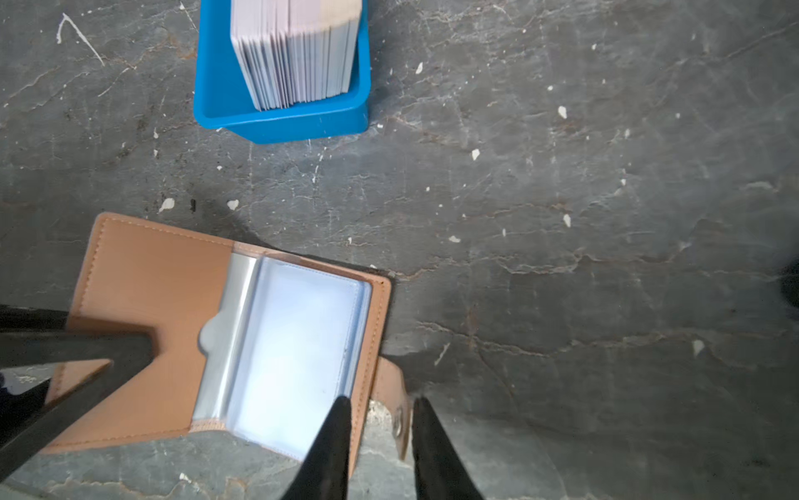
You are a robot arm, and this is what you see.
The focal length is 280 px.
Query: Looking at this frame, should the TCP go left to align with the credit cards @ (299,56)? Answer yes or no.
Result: Yes.
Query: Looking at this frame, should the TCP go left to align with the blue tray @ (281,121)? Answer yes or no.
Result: Yes.
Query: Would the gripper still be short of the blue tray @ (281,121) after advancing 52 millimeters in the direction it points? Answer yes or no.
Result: Yes.
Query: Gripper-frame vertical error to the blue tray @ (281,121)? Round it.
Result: Up: 8 centimeters.
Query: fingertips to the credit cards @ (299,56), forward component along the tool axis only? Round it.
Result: 11 centimeters.
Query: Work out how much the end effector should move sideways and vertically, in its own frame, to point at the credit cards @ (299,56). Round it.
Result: Left: 5 centimeters / up: 11 centimeters.
